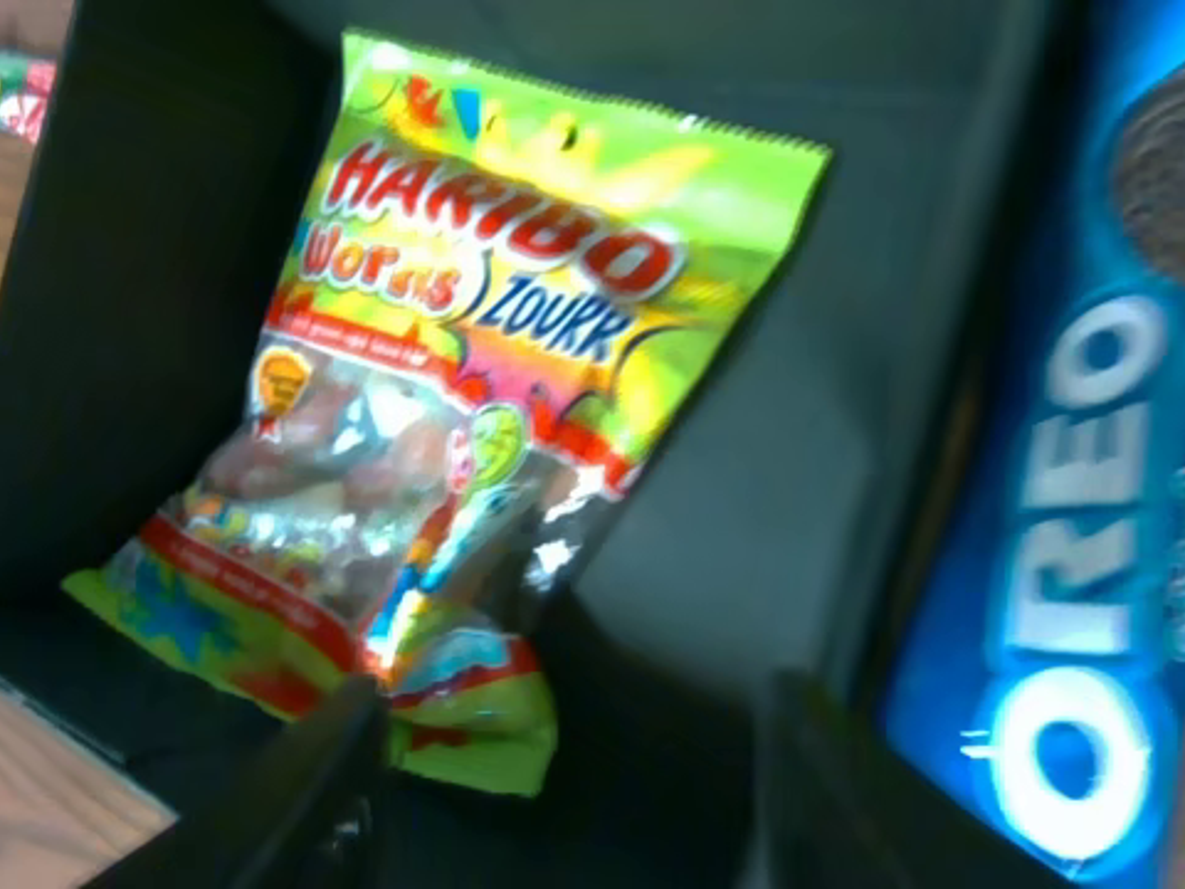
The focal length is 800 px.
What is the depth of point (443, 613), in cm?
18.3
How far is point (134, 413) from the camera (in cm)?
21.6
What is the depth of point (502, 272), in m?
0.193
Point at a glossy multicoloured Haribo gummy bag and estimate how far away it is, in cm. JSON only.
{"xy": [546, 233], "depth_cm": 19.4}
